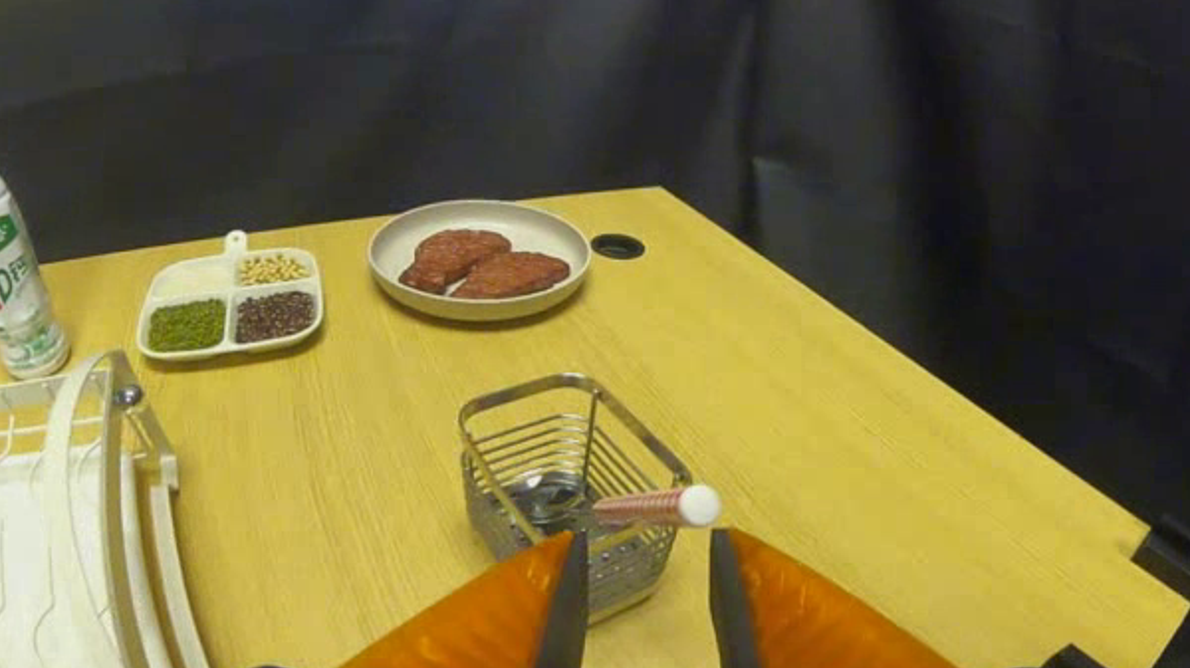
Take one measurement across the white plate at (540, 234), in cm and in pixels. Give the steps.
Physical size ≈ 20.6 cm
Edges: (369, 260), (590, 260)
Size in the image = 590 − 369 = 221 px
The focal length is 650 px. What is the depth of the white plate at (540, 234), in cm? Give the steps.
Distance from the camera = focal length × physical size ÷ size in the image = 650 × 20.6 ÷ 221 = 60.6 cm
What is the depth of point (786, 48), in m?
0.945
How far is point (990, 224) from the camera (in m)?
0.797
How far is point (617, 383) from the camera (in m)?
0.461
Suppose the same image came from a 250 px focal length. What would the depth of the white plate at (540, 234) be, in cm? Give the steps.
Distance from the camera = focal length × physical size ÷ size in the image = 250 × 20.6 ÷ 221 = 23.3 cm
